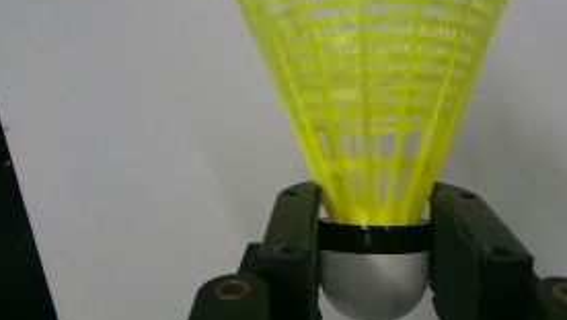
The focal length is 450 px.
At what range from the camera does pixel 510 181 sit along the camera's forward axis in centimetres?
15.8

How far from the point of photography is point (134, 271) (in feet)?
0.595

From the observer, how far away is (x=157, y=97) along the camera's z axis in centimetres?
21.0

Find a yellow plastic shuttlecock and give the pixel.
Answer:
(374, 83)

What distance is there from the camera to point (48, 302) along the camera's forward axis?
0.730ft

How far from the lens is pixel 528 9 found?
0.183m

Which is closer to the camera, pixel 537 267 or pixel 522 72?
pixel 537 267

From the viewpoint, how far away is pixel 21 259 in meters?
0.241

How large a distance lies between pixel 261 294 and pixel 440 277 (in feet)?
0.129

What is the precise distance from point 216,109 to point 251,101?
16 millimetres

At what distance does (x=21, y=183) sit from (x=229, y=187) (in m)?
0.097

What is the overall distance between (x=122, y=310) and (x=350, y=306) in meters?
0.121

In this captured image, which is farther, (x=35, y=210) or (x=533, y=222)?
(x=35, y=210)

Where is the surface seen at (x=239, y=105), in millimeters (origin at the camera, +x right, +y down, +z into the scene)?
(-18, -23, 198)

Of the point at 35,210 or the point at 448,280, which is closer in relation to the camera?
the point at 448,280

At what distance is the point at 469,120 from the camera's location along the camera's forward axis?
0.561 ft

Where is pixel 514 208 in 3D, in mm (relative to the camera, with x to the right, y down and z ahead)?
(84, 17, 154)

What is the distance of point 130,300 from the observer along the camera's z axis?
178 millimetres
